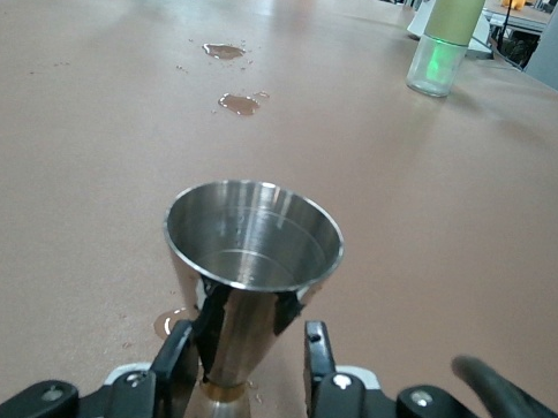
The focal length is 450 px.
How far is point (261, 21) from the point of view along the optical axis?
919mm

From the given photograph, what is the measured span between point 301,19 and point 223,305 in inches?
40.99

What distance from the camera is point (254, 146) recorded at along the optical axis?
425 mm

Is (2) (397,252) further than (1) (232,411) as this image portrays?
Yes

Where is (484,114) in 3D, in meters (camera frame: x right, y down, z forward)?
(0.312, -0.144, 0.670)

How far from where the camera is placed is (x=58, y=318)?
0.728 feet

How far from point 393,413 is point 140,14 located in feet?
2.663

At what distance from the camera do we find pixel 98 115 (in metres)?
0.411

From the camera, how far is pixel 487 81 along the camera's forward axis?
2.842ft

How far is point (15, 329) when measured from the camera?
21.2 cm

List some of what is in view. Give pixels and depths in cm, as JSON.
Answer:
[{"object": "tall yellow-green bottle", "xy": [457, 8], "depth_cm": 63.6}]

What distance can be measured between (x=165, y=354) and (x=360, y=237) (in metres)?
0.220

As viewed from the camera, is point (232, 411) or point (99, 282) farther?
point (99, 282)

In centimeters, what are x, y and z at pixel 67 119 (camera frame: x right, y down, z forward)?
(-18.9, -8.1, 39.5)

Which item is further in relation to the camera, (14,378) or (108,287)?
(108,287)

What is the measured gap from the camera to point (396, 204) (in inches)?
15.26

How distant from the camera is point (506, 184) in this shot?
0.470m

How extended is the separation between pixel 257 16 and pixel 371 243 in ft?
2.507
